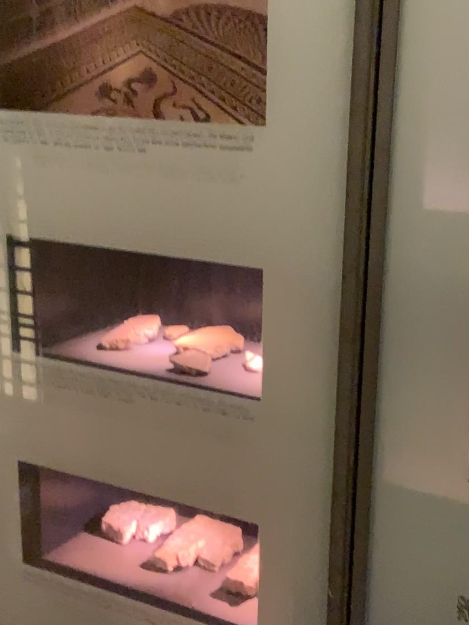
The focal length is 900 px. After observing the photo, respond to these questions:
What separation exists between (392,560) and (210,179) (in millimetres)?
450

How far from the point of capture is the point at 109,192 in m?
1.04

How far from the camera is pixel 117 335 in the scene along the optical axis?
4.16ft

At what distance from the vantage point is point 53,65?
104 centimetres

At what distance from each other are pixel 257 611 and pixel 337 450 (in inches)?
10.0

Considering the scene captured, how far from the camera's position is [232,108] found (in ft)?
3.08

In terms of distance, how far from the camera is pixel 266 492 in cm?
102

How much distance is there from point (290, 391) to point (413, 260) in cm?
21

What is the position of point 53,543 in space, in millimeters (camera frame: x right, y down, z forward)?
(-252, 325, 1295)

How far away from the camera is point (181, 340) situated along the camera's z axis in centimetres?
123

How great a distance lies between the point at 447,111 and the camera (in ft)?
2.68

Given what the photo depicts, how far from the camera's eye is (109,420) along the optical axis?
1125mm

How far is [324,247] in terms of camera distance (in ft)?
3.03

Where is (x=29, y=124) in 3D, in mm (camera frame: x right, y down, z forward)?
(-243, -223, 1084)

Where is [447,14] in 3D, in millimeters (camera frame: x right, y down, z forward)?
(192, -268, 796)
